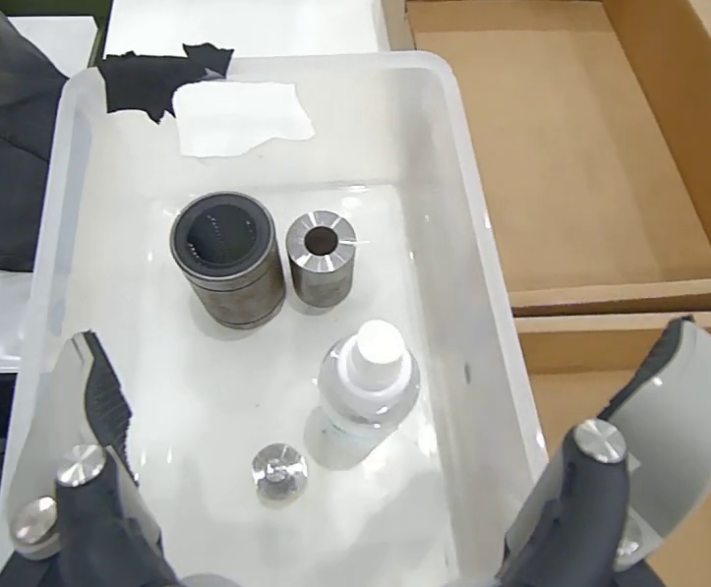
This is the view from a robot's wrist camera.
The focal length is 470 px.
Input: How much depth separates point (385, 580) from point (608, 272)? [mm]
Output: About 72mm.
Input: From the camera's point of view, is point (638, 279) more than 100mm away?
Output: Yes.
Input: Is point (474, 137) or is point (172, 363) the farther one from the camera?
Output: Point (474, 137).
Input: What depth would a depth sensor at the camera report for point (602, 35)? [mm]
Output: About 398mm.
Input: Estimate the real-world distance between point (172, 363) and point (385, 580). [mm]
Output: About 168mm.
